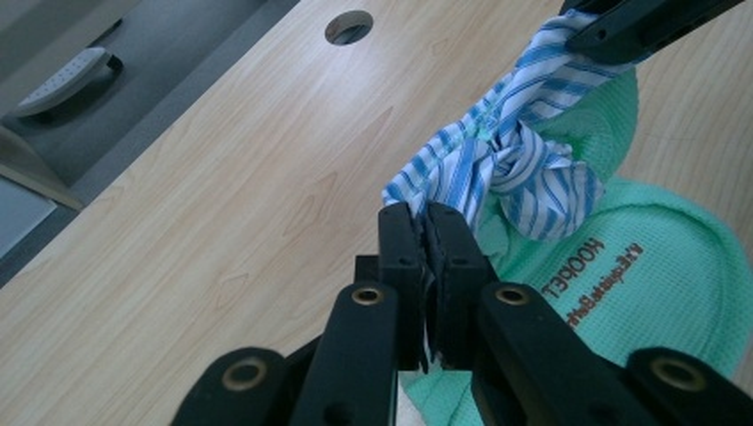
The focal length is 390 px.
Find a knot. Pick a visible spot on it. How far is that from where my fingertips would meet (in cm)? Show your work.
Where the fingertips would meet: at (409, 238), depth ≈ 11.4 cm
Knot: at (519, 155), depth ≈ 11.0 cm
Forward = object depth - fingertip depth = 11.0 - 11.4 = -0.4 cm
Right of the fingertips ≈ 3.1 cm
Down from the fingertips ≈ -2.4 cm
Total distance = √(forward² + right² + down²) = √((-0.4)² + 3.1² + (-2.4)²) = 3.9 cm
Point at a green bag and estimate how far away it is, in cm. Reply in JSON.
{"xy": [656, 284], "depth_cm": 20.6}
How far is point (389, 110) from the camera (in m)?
0.310
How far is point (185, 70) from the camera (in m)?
1.358
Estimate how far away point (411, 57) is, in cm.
33.2
